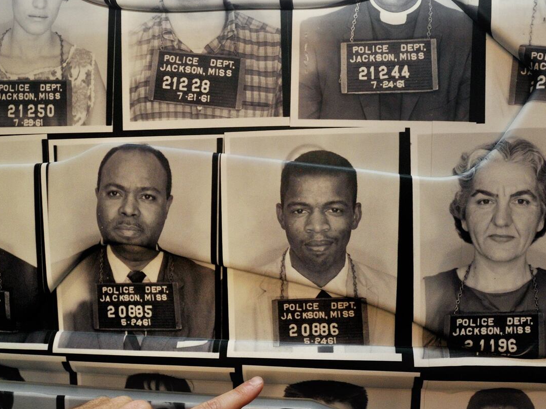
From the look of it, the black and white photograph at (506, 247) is 54.3cm from the camera.
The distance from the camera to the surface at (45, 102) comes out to 57.5cm.
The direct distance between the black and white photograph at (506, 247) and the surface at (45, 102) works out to 37.5cm.
